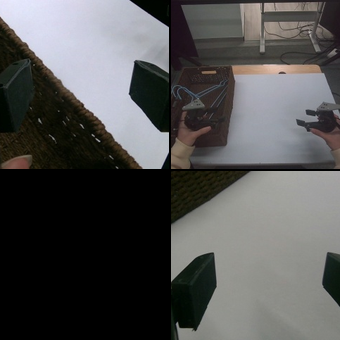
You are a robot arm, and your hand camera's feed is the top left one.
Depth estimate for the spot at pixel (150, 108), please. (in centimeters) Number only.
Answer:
9.5
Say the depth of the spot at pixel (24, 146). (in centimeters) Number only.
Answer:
19.4
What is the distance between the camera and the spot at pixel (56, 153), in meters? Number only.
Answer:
0.203
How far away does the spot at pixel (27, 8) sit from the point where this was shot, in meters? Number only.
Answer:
0.365
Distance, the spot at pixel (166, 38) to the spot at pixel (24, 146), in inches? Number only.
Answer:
19.8
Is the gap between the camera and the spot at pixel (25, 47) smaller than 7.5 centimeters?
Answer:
No.
